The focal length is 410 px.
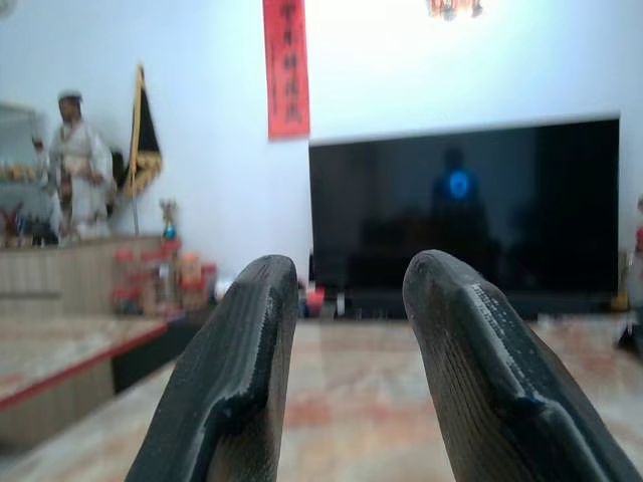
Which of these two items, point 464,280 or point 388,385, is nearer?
point 464,280

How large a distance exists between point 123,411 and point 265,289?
0.553 m

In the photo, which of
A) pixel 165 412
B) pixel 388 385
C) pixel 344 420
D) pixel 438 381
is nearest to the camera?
pixel 165 412

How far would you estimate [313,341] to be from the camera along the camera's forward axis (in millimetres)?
816

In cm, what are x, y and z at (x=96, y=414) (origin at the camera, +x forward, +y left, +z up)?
(51.8, 29.8, -22.2)

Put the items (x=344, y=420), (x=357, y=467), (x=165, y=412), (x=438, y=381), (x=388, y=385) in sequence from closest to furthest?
(x=165, y=412), (x=438, y=381), (x=357, y=467), (x=344, y=420), (x=388, y=385)

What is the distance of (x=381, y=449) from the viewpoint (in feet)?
1.373

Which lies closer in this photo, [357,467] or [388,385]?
[357,467]

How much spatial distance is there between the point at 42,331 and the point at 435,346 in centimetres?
110.5

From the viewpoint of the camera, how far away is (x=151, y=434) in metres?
0.056

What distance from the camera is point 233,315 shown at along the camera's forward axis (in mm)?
70

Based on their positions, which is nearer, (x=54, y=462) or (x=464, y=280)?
(x=464, y=280)

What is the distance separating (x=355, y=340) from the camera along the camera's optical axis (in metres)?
0.815

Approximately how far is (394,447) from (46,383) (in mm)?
636

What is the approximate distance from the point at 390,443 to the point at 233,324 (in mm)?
421

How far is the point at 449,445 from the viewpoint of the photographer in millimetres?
79

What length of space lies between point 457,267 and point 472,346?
23 mm

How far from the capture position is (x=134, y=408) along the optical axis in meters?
0.529

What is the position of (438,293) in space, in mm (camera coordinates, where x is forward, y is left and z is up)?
(79, -21, -10)

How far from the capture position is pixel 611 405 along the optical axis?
502mm

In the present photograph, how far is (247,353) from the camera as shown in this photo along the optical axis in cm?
6.1

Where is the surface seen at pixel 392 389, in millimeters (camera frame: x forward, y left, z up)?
(566, -89, -206)

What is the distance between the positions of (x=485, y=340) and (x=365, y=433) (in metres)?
0.435
